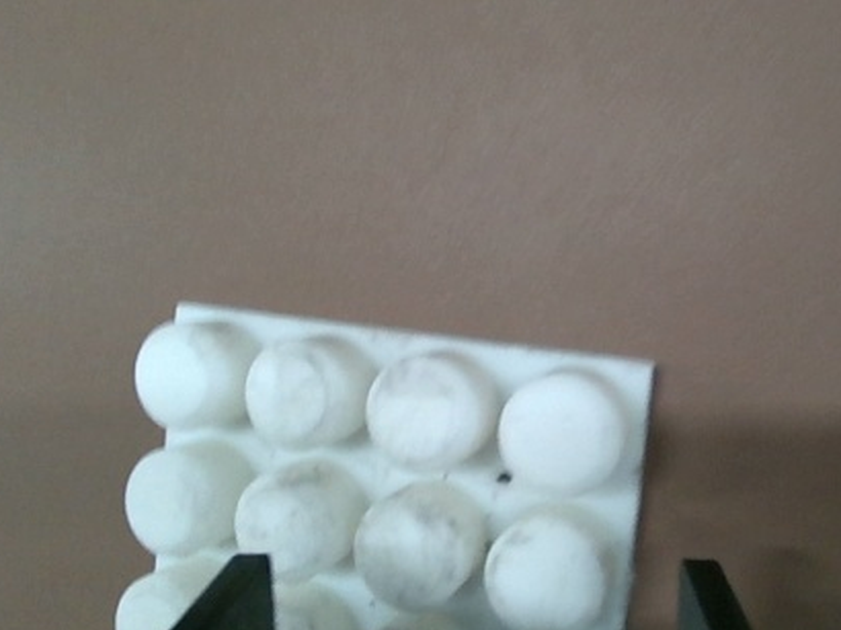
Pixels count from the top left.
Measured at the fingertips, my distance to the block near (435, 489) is 3.0 centimeters.
